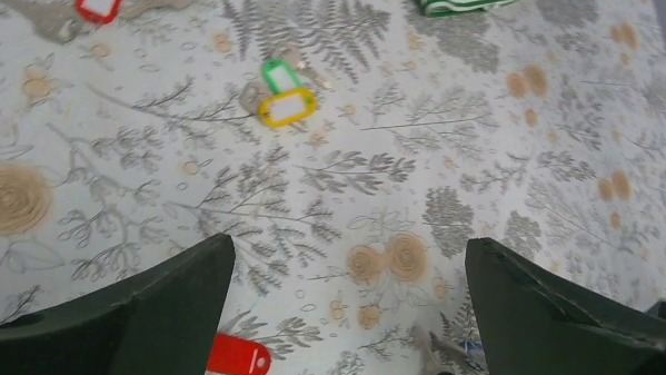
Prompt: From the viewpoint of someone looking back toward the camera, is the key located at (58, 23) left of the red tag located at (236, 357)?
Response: No

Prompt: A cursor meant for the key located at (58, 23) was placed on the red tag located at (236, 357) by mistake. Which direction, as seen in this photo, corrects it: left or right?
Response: Left

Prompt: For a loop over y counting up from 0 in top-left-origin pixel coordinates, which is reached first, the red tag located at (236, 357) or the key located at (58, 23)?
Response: The key

